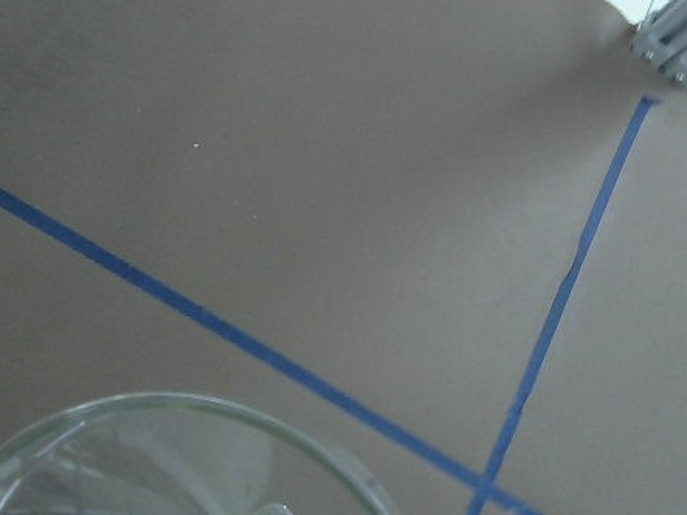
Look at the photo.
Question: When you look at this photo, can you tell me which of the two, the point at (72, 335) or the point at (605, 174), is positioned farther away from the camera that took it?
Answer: point at (605, 174)

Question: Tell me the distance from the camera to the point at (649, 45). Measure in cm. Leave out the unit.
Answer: 59.1

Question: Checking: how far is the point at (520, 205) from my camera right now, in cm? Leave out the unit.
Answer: 53.8

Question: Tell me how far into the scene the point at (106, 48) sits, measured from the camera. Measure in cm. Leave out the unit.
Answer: 48.8

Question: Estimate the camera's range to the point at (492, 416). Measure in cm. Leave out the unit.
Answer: 48.5

